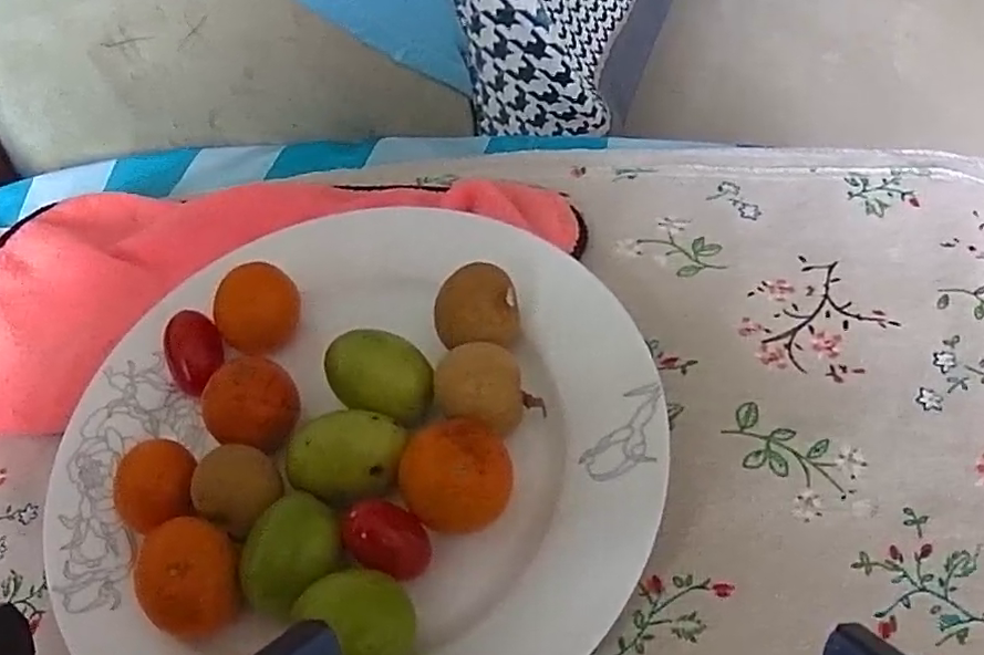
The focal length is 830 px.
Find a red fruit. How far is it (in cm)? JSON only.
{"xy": [380, 531], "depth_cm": 21.6}
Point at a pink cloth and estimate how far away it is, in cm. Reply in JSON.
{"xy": [11, 361], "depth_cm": 27.7}
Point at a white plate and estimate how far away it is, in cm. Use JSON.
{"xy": [515, 601], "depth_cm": 22.1}
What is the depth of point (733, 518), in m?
0.241
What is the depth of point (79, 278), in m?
0.291
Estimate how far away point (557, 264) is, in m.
0.277
